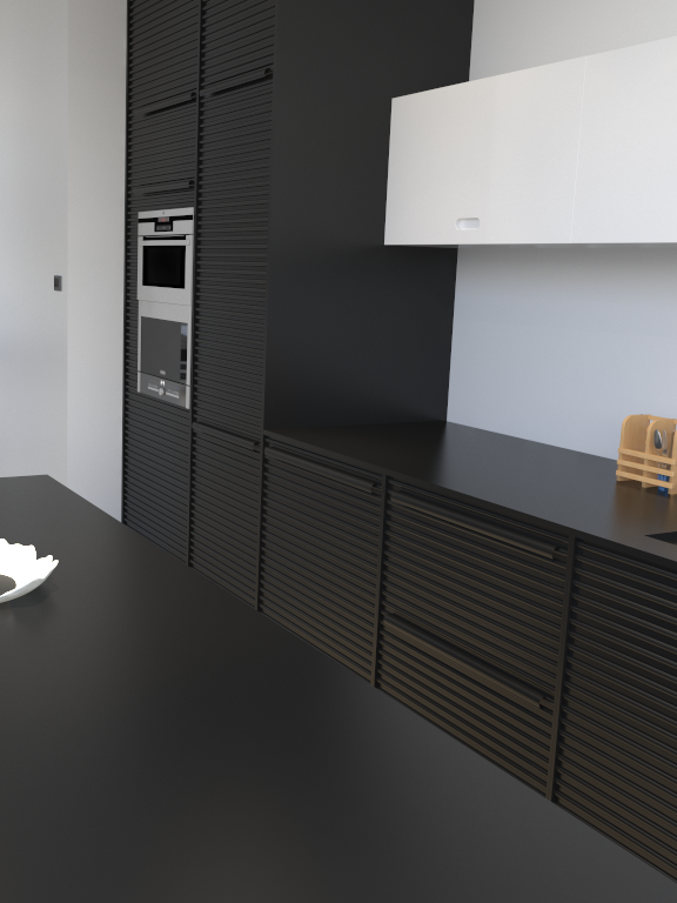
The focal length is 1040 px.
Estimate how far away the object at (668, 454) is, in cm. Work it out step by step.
Edges: (673, 430), (668, 491)
Physical span ≈ 16.8 cm
Span in the image = √((673 - 668)² + (491 - 430)²) = 61 px
Depth = focal length · physical span / span in the image = 1040 · 16.8 / 61 = 286.4 cm
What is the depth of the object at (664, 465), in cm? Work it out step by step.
Edges: (665, 435), (664, 488)
Physical span ≈ 14.6 cm
Span in the image = √((665 - 664)² + (488 - 435)²) = 53 px
Depth = focal length · physical span / span in the image = 1040 · 14.6 / 53 = 286.5 cm
